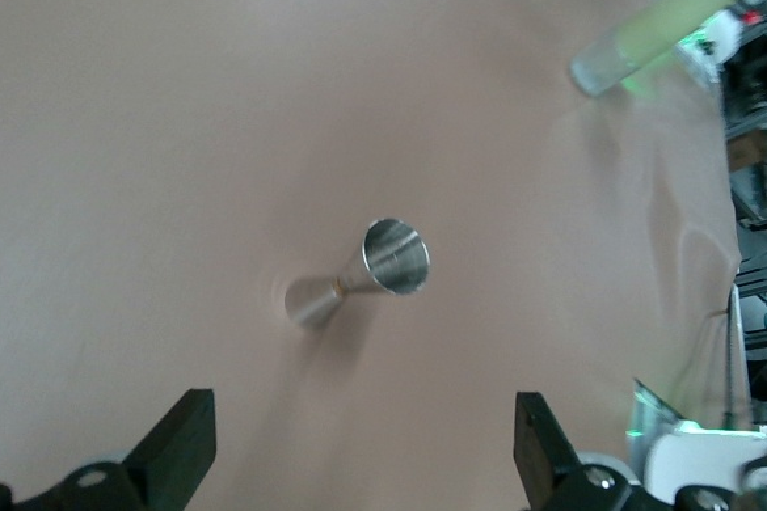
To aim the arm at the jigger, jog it 5 millimetres right and 17 millimetres up.
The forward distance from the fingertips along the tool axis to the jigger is 146 millimetres.
